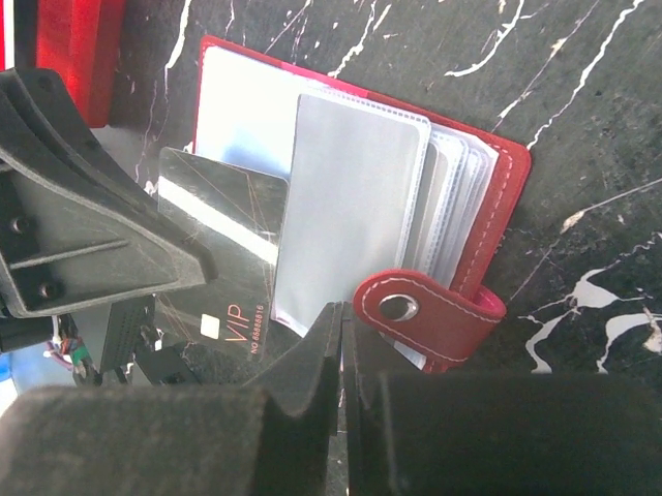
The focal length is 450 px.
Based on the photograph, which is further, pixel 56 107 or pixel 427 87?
pixel 56 107

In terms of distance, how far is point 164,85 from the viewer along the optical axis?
246 mm

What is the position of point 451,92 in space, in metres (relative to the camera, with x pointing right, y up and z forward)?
(0.035, 0.045, 0.128)

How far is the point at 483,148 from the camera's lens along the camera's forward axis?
0.12 metres

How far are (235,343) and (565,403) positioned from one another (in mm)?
181

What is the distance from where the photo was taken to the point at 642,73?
3.73 inches

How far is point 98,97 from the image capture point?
29.1cm

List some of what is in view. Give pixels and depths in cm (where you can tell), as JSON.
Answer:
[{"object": "clear sleeve", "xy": [349, 208]}, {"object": "glossy dark credit card", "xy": [220, 248], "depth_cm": 18.4}]

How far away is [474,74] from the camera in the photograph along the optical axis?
122mm

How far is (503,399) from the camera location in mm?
32

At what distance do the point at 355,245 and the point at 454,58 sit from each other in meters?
0.06

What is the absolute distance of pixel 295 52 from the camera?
17.0 centimetres

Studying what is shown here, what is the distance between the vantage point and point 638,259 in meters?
0.10

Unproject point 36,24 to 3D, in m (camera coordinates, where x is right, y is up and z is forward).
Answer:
(-0.158, 0.121, 0.247)

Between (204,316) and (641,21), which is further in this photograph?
(204,316)

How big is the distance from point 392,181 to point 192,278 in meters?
0.10

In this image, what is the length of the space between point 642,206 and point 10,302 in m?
0.22

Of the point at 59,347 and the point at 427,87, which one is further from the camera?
the point at 59,347
